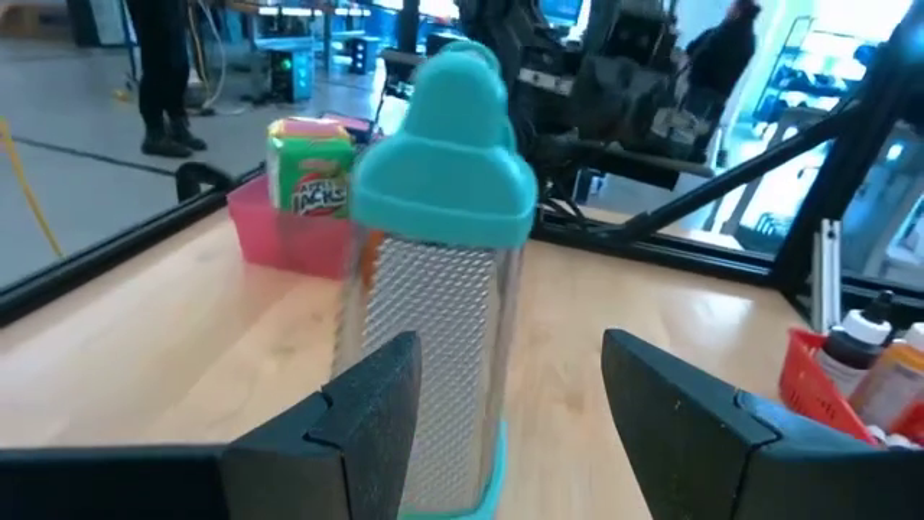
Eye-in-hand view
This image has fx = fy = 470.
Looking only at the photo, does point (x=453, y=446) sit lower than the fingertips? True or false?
true
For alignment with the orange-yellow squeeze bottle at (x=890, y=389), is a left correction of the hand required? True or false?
false
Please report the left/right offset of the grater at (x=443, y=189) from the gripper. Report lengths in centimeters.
1.9 centimeters to the left
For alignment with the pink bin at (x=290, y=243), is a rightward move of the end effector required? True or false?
false
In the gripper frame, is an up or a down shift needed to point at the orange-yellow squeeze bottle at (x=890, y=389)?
down
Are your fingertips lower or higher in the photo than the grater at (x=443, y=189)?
lower
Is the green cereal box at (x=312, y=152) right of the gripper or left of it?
left
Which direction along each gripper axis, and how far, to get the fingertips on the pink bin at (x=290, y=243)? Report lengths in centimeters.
18.3 centimeters to the left / 8.1 centimeters down / 34.2 centimeters forward
